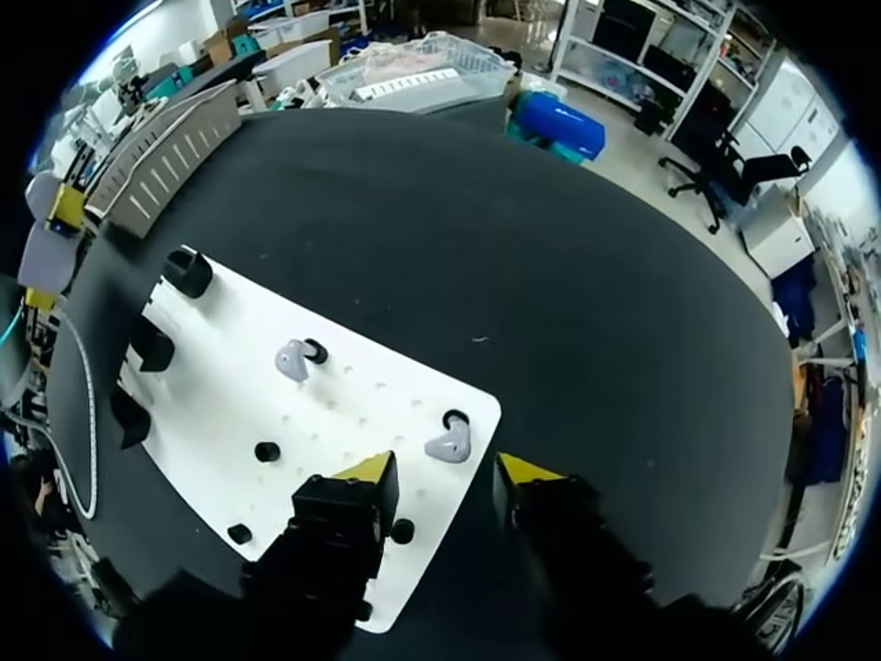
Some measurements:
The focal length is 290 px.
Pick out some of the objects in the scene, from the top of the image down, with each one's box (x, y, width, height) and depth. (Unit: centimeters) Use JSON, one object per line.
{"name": "white pegboard", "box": [121, 260, 380, 373], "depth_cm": 13.0}
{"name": "gray plastic hook", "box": [275, 339, 53, 44], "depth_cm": 11.2}
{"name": "gray plastic hook", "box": [424, 410, 47, 54], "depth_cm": 10.6}

